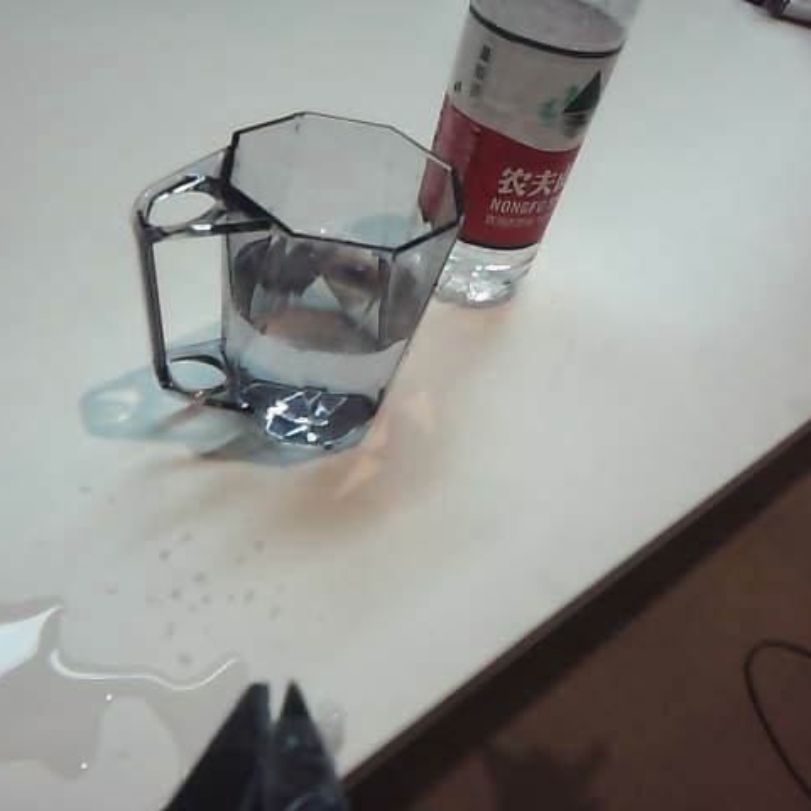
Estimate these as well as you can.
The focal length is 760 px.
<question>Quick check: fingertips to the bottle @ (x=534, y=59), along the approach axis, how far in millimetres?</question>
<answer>267 millimetres</answer>
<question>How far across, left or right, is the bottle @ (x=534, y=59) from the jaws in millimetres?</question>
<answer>80 millimetres to the right</answer>
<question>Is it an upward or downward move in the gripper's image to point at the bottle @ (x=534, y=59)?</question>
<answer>Up</answer>
